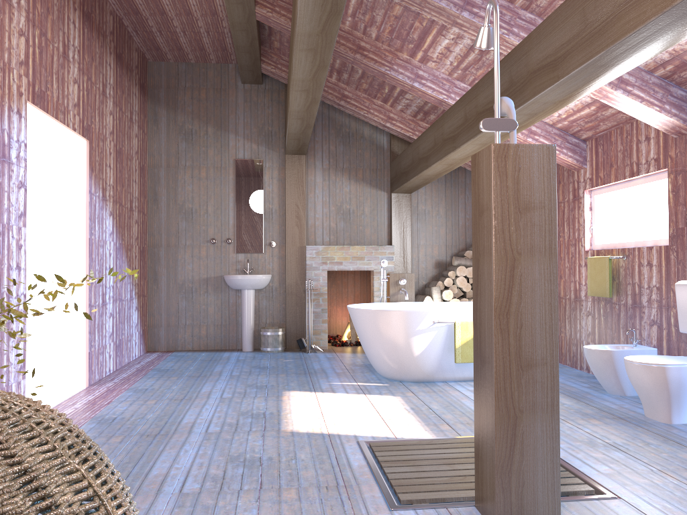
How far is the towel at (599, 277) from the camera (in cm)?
531.2
